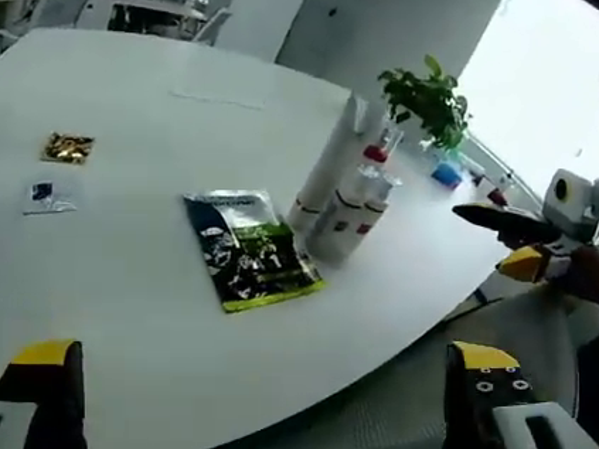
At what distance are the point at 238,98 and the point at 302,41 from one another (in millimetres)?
3330

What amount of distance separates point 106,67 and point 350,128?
57.9 centimetres

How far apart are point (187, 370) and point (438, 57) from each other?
2.92 meters

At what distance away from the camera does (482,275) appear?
1.828 ft

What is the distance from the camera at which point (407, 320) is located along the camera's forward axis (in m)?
0.35

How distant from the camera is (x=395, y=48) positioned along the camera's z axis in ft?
8.15

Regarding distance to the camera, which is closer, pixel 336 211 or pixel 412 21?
pixel 336 211

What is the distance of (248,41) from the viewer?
2.70m

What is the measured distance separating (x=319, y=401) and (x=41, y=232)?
0.29 m

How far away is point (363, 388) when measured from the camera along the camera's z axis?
0.845 feet

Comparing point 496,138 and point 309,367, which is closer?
point 309,367

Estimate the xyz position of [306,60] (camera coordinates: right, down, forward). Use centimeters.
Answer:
(13.1, -202.2, 331.6)

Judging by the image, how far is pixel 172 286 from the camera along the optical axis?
238mm

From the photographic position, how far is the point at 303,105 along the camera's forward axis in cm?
84.1

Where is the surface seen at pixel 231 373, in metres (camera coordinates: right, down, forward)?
(-0.050, 0.116, 0.208)

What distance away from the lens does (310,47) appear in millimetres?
3229

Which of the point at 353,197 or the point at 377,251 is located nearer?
the point at 353,197

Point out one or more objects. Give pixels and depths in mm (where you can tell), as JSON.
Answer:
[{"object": "small gold sachet", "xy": [67, 148], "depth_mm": 282}, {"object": "round white table", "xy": [91, 299], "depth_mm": 189}, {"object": "green potted plant", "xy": [425, 105], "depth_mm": 957}, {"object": "flat green-and-black foil pouch", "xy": [249, 248], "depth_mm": 309}, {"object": "small clear sachet", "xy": [50, 200]}]
